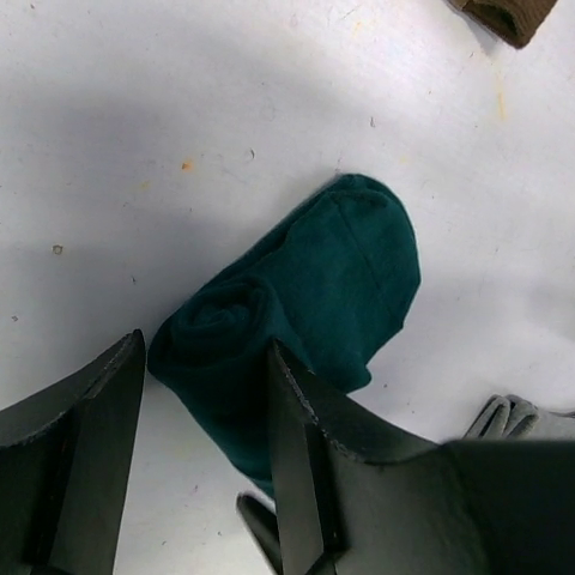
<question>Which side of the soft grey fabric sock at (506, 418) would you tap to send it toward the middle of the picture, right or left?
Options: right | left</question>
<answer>right</answer>
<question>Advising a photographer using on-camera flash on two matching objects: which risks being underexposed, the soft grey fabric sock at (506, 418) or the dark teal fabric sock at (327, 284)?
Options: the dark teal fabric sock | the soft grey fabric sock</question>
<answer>the soft grey fabric sock</answer>
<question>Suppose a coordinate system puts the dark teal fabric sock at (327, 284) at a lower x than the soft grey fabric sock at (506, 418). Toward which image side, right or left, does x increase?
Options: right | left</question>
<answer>right</answer>
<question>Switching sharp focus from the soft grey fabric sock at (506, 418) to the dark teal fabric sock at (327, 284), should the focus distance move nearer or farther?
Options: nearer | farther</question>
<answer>nearer</answer>
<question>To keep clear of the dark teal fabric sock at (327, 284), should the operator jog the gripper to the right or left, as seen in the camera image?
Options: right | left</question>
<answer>left</answer>
